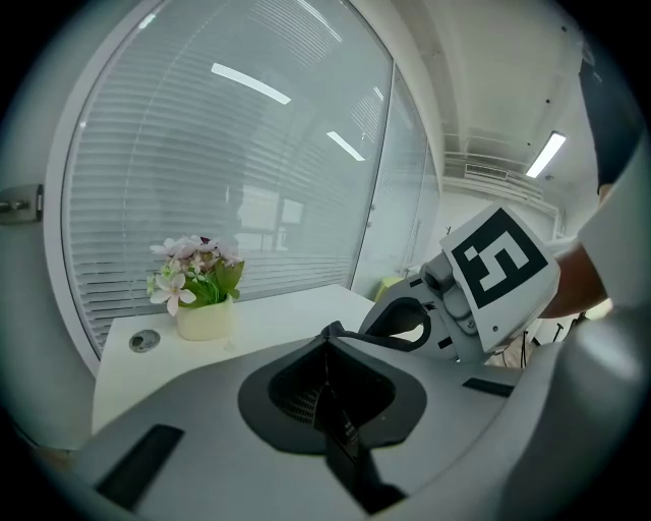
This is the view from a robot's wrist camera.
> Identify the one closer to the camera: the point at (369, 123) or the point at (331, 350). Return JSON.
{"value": "point at (331, 350)"}
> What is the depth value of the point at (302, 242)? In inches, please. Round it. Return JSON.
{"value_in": 21}
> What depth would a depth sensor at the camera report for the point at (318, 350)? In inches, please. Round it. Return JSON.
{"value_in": 4}
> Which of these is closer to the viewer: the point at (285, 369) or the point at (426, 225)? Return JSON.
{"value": "point at (285, 369)"}
